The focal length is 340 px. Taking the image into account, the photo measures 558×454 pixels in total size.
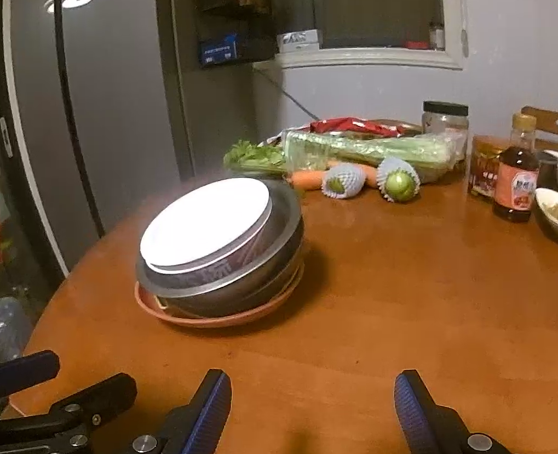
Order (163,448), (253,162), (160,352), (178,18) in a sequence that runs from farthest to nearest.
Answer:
(178,18), (253,162), (160,352), (163,448)

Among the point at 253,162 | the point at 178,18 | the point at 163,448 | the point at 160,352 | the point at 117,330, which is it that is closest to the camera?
the point at 163,448

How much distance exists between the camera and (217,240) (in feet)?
0.737

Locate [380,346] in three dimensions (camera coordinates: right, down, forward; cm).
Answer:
(7.4, 8.6, 22.9)

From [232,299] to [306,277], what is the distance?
110 mm

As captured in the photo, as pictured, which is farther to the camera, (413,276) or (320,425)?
(413,276)

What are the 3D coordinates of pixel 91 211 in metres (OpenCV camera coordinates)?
(-0.771, -0.092, 1.242)

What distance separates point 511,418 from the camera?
0.150m

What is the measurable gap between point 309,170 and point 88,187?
102.0 centimetres

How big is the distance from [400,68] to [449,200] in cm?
106.3

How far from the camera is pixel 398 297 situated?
27.7 centimetres

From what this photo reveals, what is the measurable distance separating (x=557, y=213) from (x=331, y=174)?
1.134 feet

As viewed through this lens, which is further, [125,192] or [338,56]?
[338,56]

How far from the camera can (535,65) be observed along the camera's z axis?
3.382 ft

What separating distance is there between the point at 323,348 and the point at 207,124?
1.074 meters

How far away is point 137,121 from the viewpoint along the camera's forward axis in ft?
3.231

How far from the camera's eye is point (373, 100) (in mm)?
1380

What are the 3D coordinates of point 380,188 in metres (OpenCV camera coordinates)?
(0.145, -0.058, 0.472)

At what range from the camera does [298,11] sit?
1.352 metres

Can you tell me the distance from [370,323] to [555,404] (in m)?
0.159

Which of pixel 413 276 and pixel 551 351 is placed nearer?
pixel 551 351

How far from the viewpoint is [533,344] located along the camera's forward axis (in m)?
0.200

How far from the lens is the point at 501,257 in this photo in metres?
0.314
